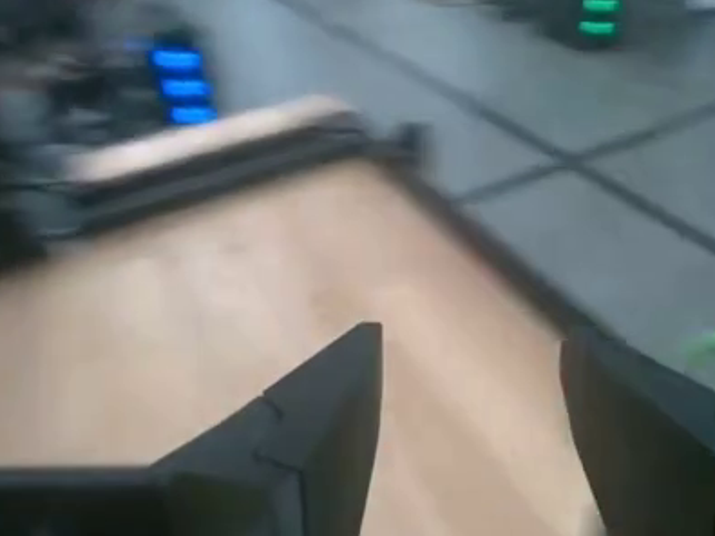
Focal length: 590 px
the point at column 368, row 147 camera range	64.4 cm.
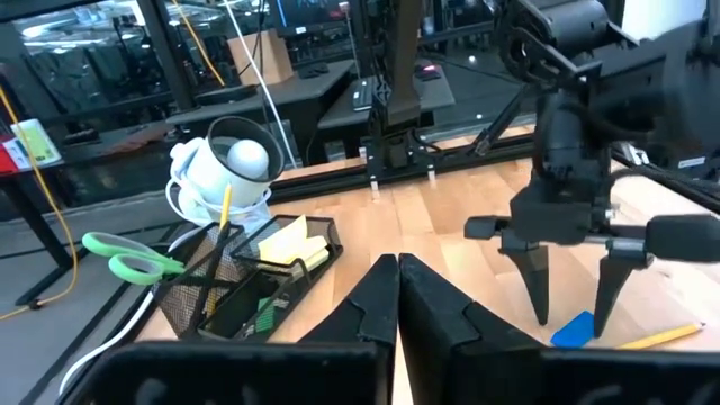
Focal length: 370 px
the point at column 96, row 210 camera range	327.2 cm.
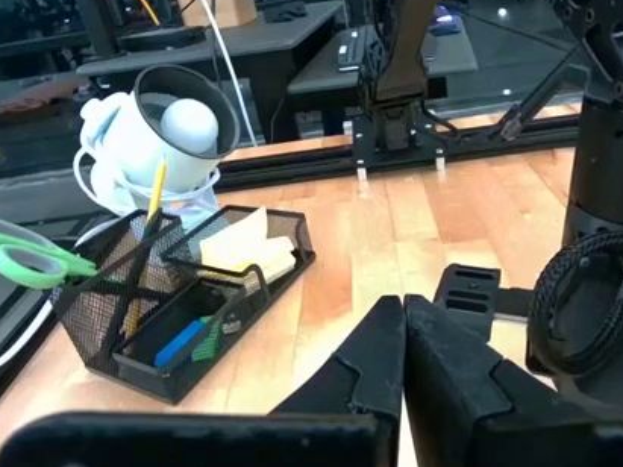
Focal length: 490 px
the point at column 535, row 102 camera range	61.5 cm.
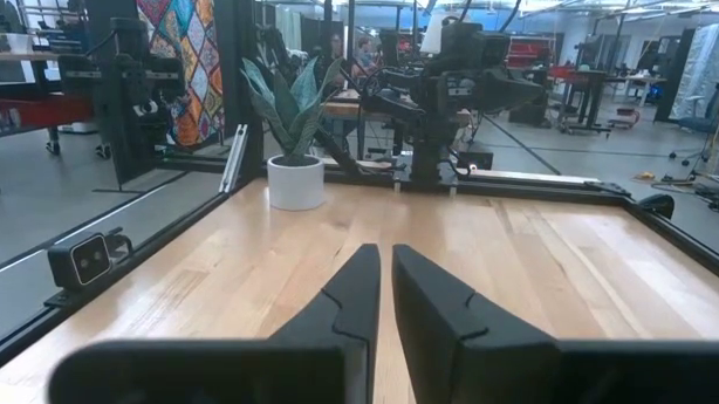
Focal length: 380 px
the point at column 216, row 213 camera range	61.2 cm.
